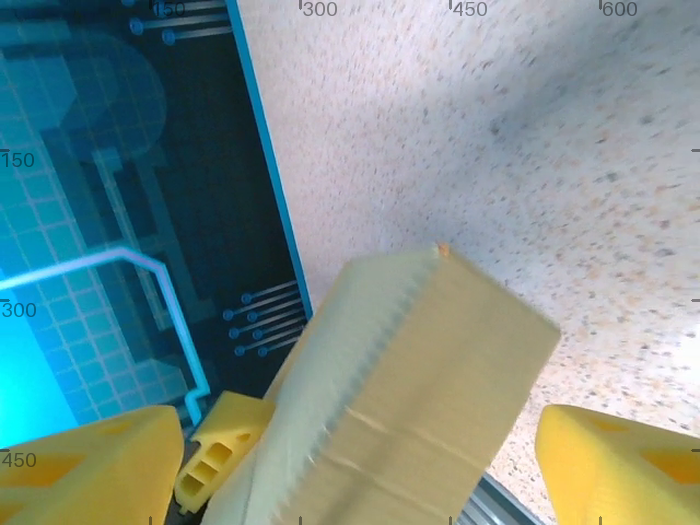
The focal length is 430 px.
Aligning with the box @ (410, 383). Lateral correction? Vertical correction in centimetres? right 1.2 centimeters, then up 0.5 centimeters
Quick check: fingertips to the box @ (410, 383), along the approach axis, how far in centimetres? 0.8 centimeters
